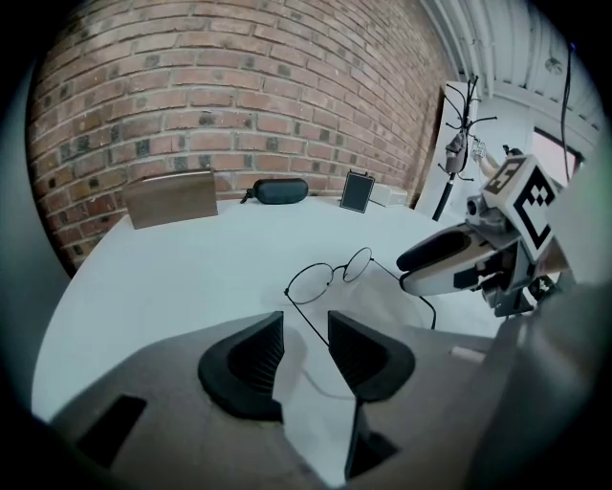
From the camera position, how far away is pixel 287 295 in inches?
6.55

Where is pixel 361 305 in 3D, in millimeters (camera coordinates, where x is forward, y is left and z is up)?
(168, -72, -81)

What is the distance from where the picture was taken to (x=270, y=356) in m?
0.076

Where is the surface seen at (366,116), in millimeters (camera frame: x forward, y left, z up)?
(477, -264, 542)

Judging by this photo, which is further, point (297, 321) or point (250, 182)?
point (250, 182)

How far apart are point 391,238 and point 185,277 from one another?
1.396ft

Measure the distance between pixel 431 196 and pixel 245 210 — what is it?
1429mm

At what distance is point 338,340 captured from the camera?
82 mm

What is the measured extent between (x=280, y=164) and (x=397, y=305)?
47.8 centimetres

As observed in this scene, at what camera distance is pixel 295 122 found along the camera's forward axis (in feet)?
1.234

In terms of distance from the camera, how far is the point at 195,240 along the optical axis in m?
0.216

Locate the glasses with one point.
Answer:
(330,277)

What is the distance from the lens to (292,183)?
395 millimetres

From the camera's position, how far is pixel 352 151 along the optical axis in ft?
1.793

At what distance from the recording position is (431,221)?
0.606m

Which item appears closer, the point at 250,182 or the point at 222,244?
the point at 222,244

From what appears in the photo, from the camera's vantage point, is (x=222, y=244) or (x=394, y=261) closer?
(x=222, y=244)

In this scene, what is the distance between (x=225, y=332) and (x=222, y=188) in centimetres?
39.3
